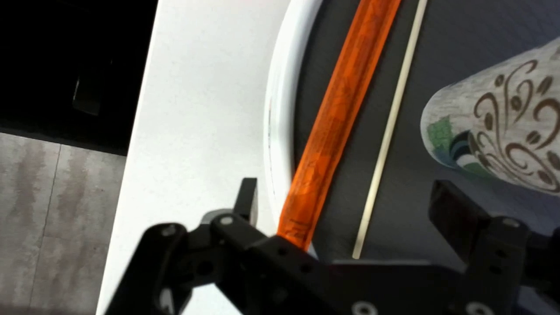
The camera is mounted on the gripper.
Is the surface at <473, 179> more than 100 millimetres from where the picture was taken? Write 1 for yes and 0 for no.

1

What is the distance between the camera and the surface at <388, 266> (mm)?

About 96 millimetres.

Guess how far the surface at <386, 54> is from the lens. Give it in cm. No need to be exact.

I'd estimate 22 centimetres.

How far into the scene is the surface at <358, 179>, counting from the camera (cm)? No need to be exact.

I'd say 22 centimetres.

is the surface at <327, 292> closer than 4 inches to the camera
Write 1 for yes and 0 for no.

1

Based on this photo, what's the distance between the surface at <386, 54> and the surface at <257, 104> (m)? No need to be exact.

I'd say 0.10 metres.

